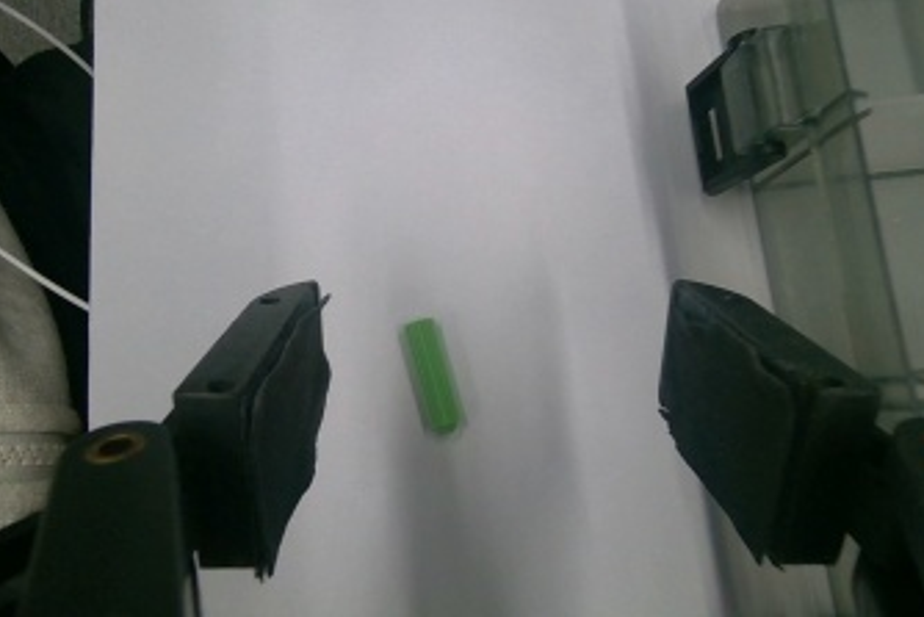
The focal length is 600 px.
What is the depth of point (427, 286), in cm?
14.2
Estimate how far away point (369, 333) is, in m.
0.141
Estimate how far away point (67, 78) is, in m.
0.256
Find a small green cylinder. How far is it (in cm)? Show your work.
Pixel: (435, 374)
Edges: (416, 319), (446, 431)
Apparent size = √((446 - 416)² + (431 - 319)²) = 116 px
True size ≈ 2.5 cm
Distance from the camera = focal length × true size / apparent size = 600 × 2.5 / 116 = 12.9 cm
